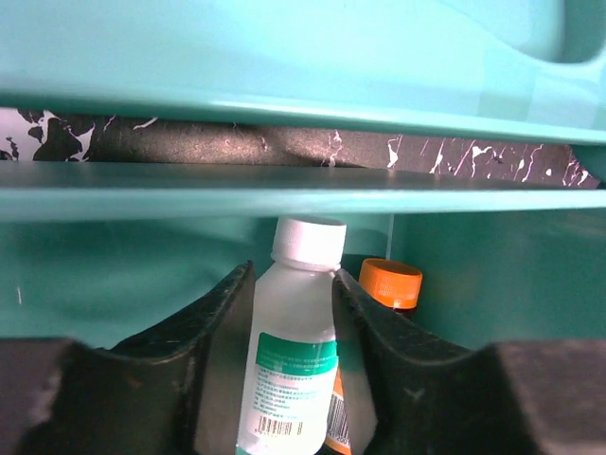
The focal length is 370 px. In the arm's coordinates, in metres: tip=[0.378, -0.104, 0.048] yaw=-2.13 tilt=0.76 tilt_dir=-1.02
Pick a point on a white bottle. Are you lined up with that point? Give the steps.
White bottle: at (291, 362)
Where the gripper would land if lowered straight down: (291, 277)
Error right in the picture ≈ -0.008 m
Error up in the picture ≈ -0.025 m
Picture right, in the arm's axes = (cos(yaw), sin(yaw)) = (cos(-2.13), sin(-2.13)) = (-0.531, -0.848)
Picture up, in the arm's axes = (-sin(yaw), cos(yaw)) = (0.848, -0.531)
Move = error right × picture right + error up × picture up = -0.008 × (-0.531, -0.848) + (-0.025) × (0.848, -0.531) = (-0.017, 0.020) m
Target = tip + move = (0.378, -0.104) + (-0.017, 0.020) = (0.361, -0.084) m
Length of the move = √((-0.017)² + 0.020²) = 0.026 m
Lined up (within 0.02 m)? 0.026 ≥ 0.02, so no
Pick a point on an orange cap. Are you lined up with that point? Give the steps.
Orange cap: at (392, 283)
Where the gripper would land if lowered straight down: (291, 277)
Error right in the picture ≈ 0.046 m
Error up in the picture ≈ -0.008 m
Picture right, in the arm's axes = (cos(yaw), sin(yaw)) = (cos(-2.13), sin(-2.13)) = (-0.531, -0.848)
Picture up, in the arm's axes = (-sin(yaw), cos(yaw)) = (0.848, -0.531)
Move = error right × picture right + error up × picture up = 0.046 × (-0.531, -0.848) + (-0.008) × (0.848, -0.531) = (-0.031, -0.035) m
Target = tip + move = (0.378, -0.104) + (-0.031, -0.035) = (0.347, -0.139) m
Length of the move = √((-0.031)² + (-0.035)²) = 0.047 m
Lined up (within 0.02 m)? 0.047 ≥ 0.02, so no
